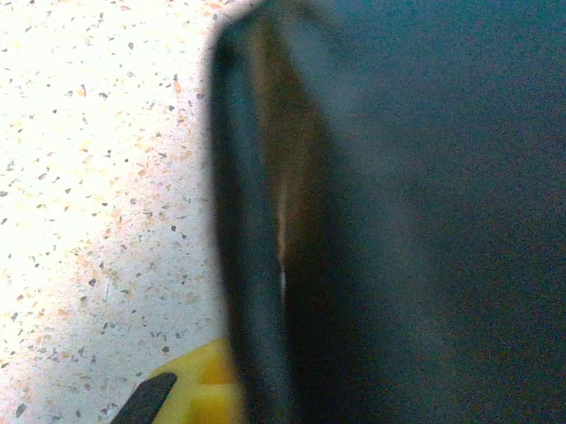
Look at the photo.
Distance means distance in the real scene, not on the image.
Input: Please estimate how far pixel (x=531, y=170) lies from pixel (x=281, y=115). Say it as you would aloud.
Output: One hundred eight millimetres.
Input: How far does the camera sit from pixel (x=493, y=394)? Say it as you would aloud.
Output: One hundred twenty-five millimetres.
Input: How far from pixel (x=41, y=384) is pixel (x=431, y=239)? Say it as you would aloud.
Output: One hundred fifty-seven millimetres.
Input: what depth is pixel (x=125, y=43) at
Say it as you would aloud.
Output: One hundred fifty-two millimetres.
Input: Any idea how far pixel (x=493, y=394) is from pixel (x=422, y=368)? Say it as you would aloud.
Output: Twenty-six millimetres.
